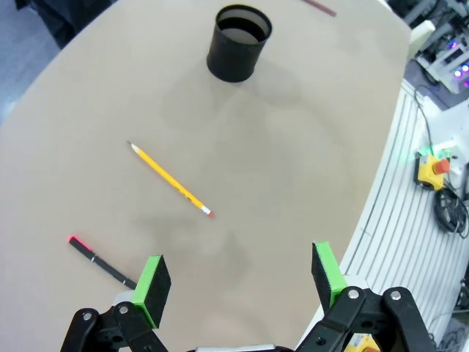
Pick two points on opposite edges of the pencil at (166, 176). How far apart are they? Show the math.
True size ≈ 16.3 cm
Endpoints: (127, 142), (212, 216)
Size in pixels = √((212 - 127)² + (216 - 142)²) = 113 px
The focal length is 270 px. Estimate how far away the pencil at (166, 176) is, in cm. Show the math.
Depth = focal length · true size / size in pixels = 270 · 16.3 / 113 = 38.9 cm
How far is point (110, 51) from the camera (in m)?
0.38
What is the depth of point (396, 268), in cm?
55.7
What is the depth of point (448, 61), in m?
1.77
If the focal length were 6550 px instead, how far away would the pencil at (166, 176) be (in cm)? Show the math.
Depth = focal length · true size / size in pixels = 6550 · 16.3 / 113 = 944.8 cm
